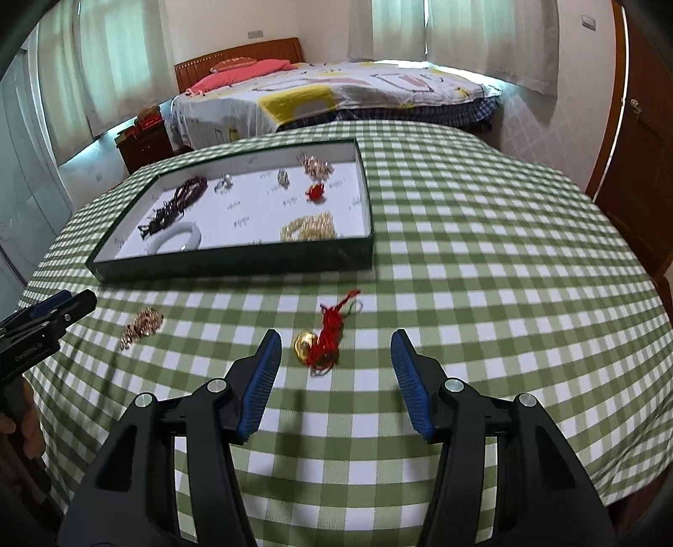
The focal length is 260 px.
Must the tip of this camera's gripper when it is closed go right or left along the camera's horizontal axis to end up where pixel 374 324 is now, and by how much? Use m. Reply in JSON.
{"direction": "right", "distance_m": 0.025}

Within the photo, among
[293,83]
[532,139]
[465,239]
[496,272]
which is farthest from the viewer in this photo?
[532,139]

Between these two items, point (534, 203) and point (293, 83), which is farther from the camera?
point (293, 83)

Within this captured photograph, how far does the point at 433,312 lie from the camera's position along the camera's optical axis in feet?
0.568

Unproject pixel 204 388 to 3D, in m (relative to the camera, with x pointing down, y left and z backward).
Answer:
(0.038, 0.043, -0.071)

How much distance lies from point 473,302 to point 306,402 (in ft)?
0.451

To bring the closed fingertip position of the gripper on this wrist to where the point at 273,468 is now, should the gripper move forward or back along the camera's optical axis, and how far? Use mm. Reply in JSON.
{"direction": "back", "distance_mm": 19}

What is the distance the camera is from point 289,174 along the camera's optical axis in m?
0.325

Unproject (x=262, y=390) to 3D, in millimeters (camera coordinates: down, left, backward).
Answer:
(44, 27, -86)

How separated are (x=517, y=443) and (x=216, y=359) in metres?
0.176

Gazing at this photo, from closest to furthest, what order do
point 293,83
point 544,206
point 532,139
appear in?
point 544,206 < point 293,83 < point 532,139

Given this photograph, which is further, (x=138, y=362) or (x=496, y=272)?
(x=496, y=272)

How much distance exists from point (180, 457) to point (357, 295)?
17.1 centimetres

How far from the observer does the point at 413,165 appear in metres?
0.326

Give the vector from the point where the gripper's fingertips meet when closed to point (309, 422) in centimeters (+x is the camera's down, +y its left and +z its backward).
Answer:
(5.0, 1.7, -0.1)

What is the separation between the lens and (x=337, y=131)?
1.586ft

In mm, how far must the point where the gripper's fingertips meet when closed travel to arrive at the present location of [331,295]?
65

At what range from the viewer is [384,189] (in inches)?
11.21

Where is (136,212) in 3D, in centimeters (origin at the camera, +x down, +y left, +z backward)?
(-8.6, 29.5, -29.0)

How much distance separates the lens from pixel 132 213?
282 mm

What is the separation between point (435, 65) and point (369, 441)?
189.8cm

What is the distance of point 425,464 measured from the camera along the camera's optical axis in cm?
10.6

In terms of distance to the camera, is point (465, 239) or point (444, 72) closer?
point (465, 239)

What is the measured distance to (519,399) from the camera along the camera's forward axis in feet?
0.201

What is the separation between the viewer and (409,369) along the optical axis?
0.089 metres

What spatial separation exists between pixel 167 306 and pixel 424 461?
0.228m

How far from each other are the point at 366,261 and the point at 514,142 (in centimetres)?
165.6
